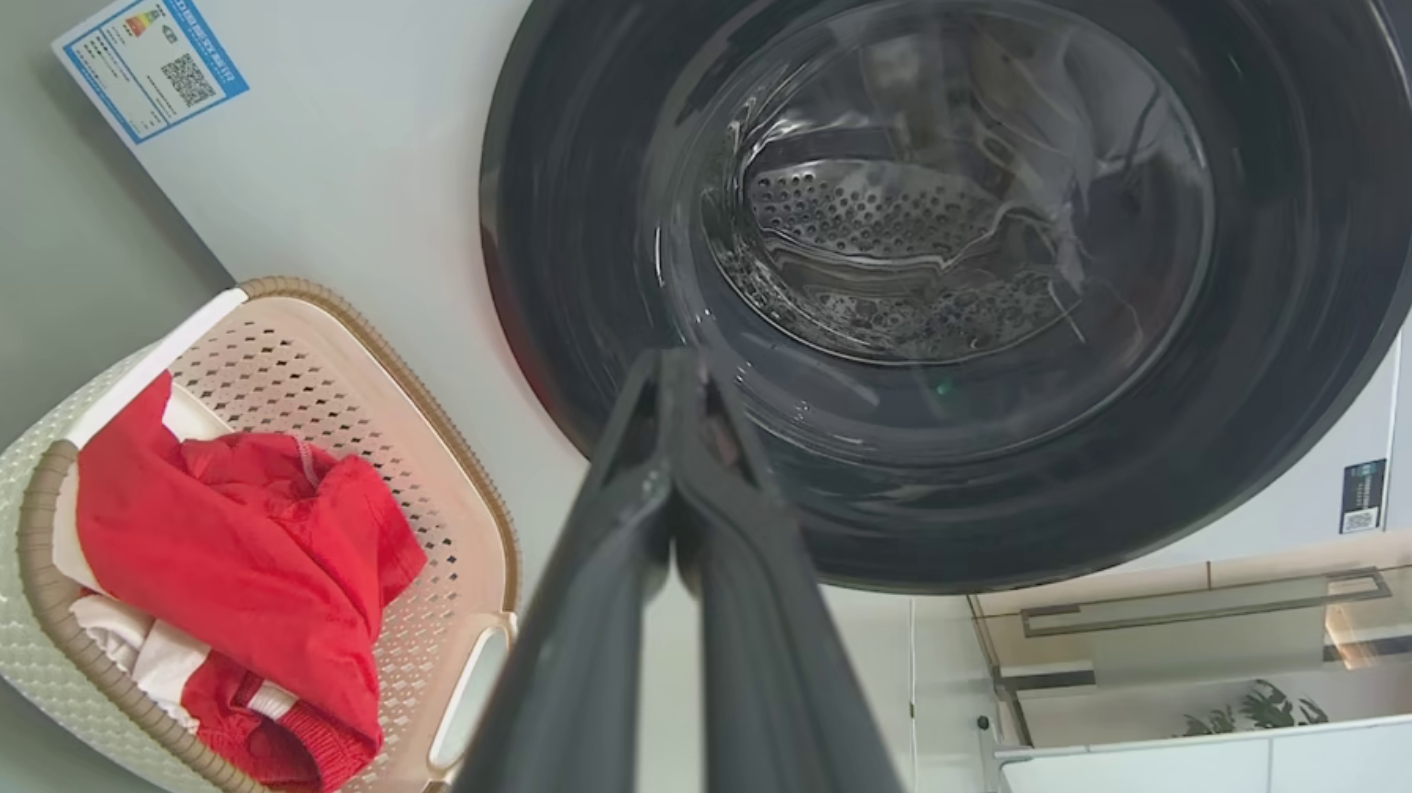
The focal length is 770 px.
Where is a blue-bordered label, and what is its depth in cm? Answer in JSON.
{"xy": [158, 70], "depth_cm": 45.9}
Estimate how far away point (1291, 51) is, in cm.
32.4
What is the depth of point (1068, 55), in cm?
37.1
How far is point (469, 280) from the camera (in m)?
0.495
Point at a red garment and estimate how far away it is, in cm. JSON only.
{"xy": [249, 542], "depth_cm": 43.3}
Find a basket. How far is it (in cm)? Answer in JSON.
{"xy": [284, 364], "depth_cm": 48.7}
